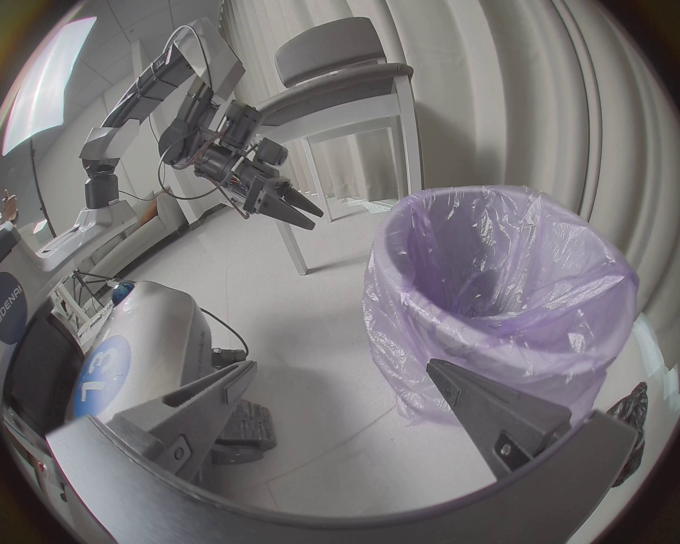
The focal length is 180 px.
Operator: Estimate how far from the lens the point at (177,216) is. Use centimetres. Reply in plain English.
Robot: I'd say 186.0 cm.
Operator: Estimate how far from the lens the point at (365,409) is. Use centimetres. Reply in plain English.
Robot: I'd say 23.5 cm.
Operator: Estimate how far from the lens the point at (365,153) is. Use centimetres. Reply in plain English.
Robot: I'd say 71.4 cm.
Operator: Estimate how far from the lens the point at (274,200) is. Use centimetres. Reply in plain English.
Robot: I'd say 19.8 cm.
Operator: Estimate how far from the lens the point at (341,239) is. Use centimetres. Reply in plain English.
Robot: I'd say 67.9 cm.
Operator: Estimate how far from the lens the point at (200,358) is. Use centimetres. Reply in plain English.
Robot: I'd say 15.6 cm.
Operator: distance from camera to the point at (495,262) in centimetres? Reply in plain English.
Robot: Maybe 17.4 cm.
